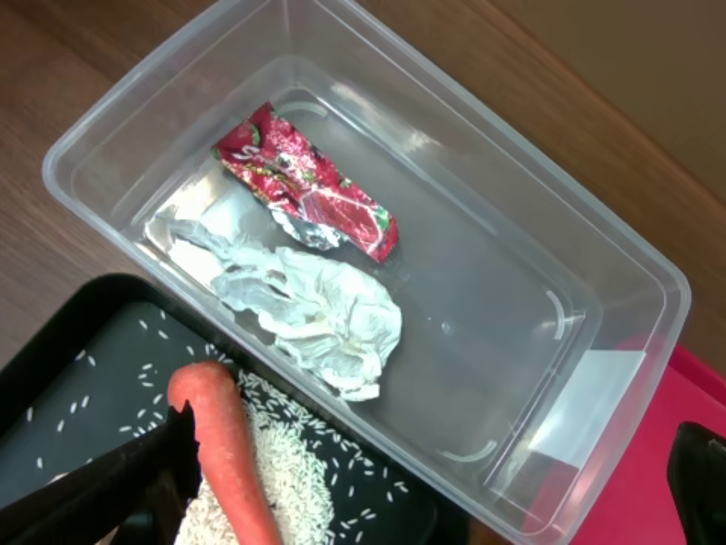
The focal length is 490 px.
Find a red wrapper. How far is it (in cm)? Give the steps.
Location: (306, 193)
Endpoints: (238, 127), (385, 260)
Span in pixels = sqrt((385 - 238)^2 + (260 - 127)^2) = 198 px
Actual span ≈ 13.8 cm
Depth = focal length * actual span / span in pixels = 490 * 13.8 / 198 = 34.2 cm
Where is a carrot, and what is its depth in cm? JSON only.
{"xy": [230, 453], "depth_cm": 28.2}
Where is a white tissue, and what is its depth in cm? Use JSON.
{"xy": [310, 308], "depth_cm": 31.0}
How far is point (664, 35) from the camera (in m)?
0.369
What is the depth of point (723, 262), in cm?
44.2
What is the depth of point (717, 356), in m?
0.418
